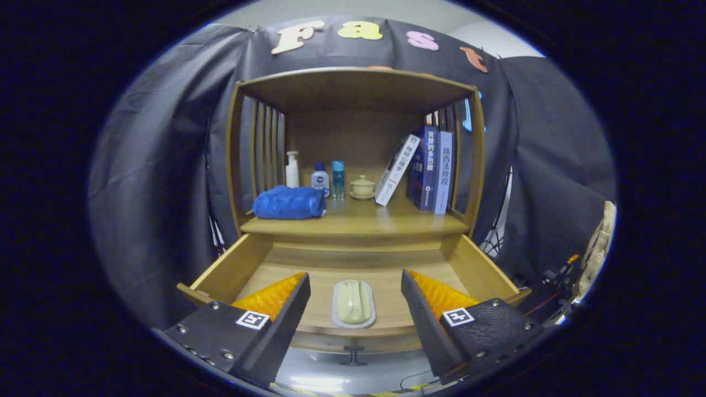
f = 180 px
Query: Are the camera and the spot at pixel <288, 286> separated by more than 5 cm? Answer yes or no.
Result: Yes.
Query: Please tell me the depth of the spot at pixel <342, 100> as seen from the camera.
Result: Roughly 46.0 cm from the viewpoint.
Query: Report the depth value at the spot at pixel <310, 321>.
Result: Its depth is about 23.9 cm.
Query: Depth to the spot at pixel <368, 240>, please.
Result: The depth is 46.3 cm.
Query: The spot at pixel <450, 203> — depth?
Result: Close to 45.1 cm.
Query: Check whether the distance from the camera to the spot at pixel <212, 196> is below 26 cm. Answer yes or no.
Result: No.
